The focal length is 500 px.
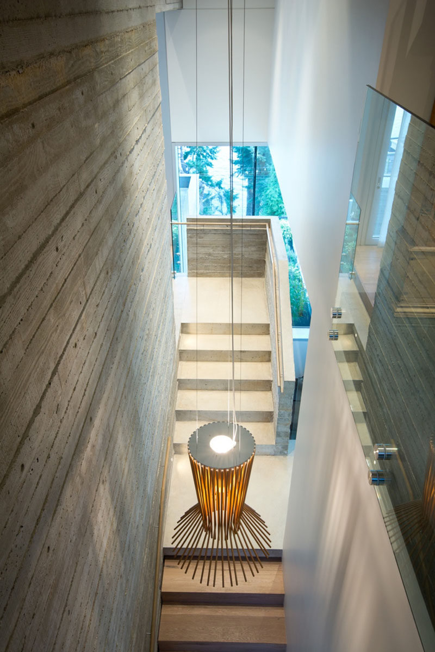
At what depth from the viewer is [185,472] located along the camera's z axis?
5.35m

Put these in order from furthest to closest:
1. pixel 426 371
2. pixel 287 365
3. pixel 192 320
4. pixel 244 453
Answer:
pixel 192 320
pixel 287 365
pixel 244 453
pixel 426 371

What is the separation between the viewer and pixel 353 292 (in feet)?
6.48

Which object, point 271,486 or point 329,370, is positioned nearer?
point 329,370

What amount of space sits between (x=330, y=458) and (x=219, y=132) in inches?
236

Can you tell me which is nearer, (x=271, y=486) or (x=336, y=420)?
(x=336, y=420)

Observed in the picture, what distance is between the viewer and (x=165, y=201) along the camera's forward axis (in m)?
4.32

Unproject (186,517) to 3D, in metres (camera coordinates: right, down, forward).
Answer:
(-0.18, 1.12, 2.89)

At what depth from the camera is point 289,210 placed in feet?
13.7

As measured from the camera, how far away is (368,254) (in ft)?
5.69

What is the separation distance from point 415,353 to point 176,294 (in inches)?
235

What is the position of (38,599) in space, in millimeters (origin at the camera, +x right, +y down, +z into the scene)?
(-502, 767, 1392)

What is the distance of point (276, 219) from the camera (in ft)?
22.9

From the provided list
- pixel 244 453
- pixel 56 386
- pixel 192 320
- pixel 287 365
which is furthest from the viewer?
pixel 192 320

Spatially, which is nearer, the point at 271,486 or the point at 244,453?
the point at 244,453

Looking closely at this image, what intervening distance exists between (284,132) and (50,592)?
14.8ft

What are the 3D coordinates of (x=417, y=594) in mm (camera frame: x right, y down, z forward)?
(509, 682, 1262)

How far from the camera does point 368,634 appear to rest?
192cm

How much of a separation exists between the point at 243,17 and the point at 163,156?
368 cm

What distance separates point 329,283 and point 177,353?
358 cm

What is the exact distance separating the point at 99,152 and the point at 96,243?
1.24ft

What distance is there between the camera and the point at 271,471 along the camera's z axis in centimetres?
542

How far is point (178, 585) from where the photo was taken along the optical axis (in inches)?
183
